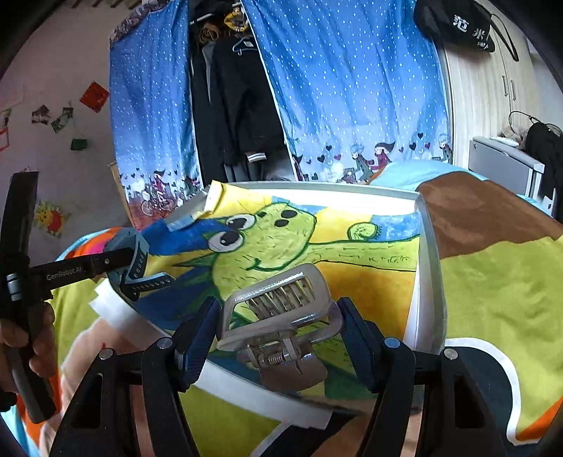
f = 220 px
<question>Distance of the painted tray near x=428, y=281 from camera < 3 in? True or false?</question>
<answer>false</answer>
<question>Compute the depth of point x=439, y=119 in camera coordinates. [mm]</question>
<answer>approximately 497 mm</answer>
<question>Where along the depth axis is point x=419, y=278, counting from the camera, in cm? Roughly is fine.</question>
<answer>approximately 17 cm</answer>
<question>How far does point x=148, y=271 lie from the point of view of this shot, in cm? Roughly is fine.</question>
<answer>approximately 26 cm</answer>
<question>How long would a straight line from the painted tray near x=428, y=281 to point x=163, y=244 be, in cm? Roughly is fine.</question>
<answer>approximately 34 cm</answer>
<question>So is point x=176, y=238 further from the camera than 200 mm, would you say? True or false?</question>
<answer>true</answer>
